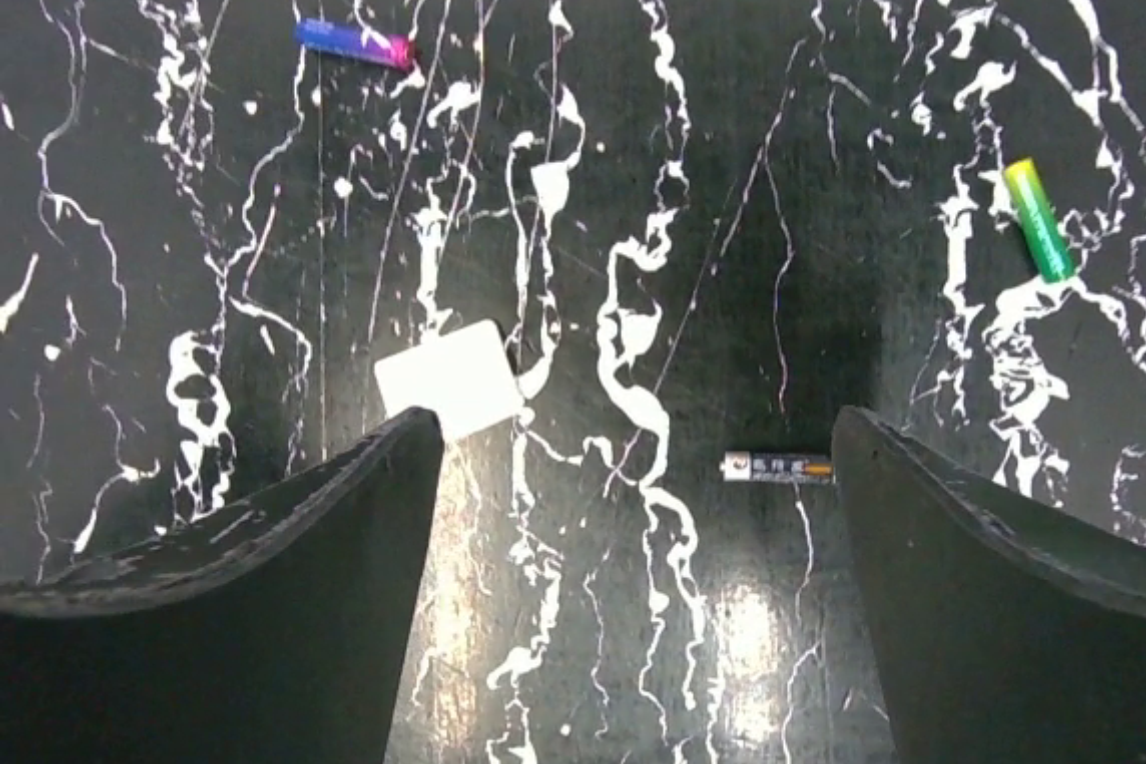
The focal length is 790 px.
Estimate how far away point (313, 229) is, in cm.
29.6
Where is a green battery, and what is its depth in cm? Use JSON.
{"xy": [1044, 237], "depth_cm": 26.2}
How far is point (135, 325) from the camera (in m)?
0.304
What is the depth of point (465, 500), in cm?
29.2
